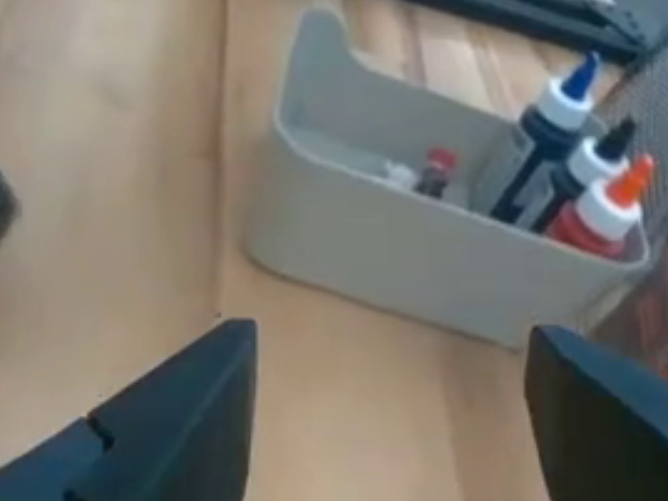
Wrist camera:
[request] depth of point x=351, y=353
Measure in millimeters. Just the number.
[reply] 394
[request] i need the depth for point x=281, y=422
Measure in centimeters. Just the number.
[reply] 35.2
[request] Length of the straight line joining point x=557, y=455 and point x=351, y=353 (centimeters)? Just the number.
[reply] 30.0
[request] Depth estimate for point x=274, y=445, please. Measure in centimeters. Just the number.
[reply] 34.4
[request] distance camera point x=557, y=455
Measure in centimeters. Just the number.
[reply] 9.5
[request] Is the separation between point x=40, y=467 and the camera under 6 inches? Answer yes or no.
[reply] Yes
